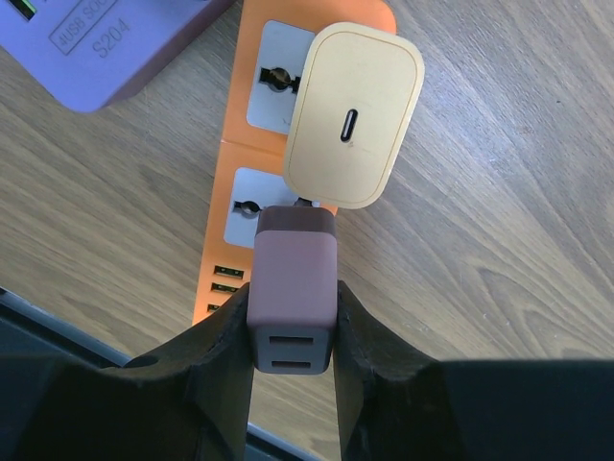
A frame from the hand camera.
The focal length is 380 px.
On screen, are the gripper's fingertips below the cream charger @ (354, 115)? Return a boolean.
true
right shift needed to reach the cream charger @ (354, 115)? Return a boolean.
true
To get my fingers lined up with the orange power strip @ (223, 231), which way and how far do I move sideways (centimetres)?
left by 2.9
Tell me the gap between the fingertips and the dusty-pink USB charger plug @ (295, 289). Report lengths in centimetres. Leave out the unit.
3.6
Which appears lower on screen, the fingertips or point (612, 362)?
point (612, 362)
